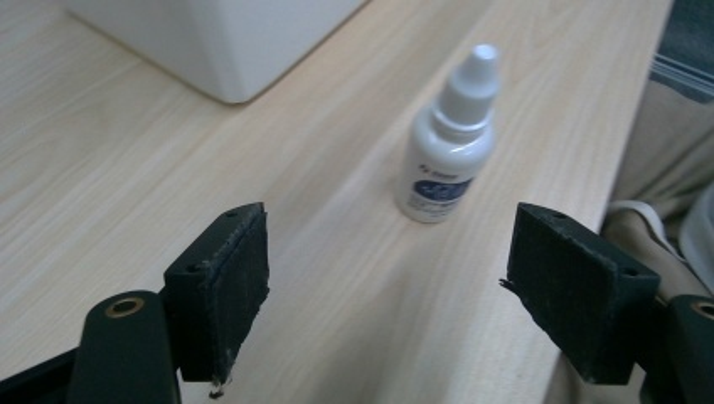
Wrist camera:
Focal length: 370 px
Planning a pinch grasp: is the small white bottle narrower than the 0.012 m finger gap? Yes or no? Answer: No
